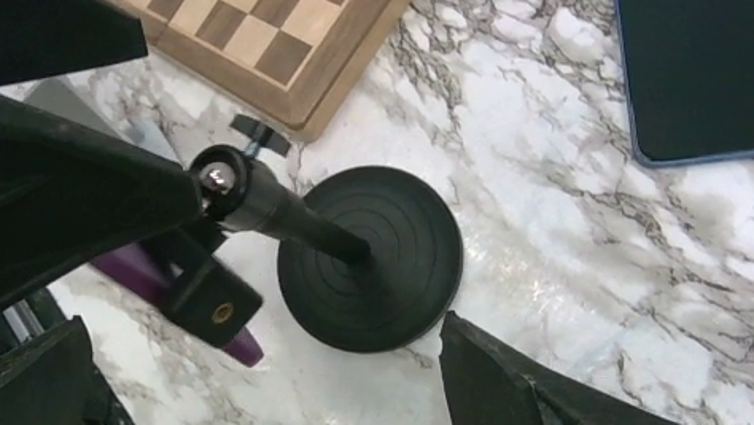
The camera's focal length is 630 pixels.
If you pull the phone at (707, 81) toward the centre of the photo, on which side of it are you, right or left?
left
Suppose the phone were carried across to the other side of the gripper. Would the gripper then be to the left of it, as the camera sees it?
no
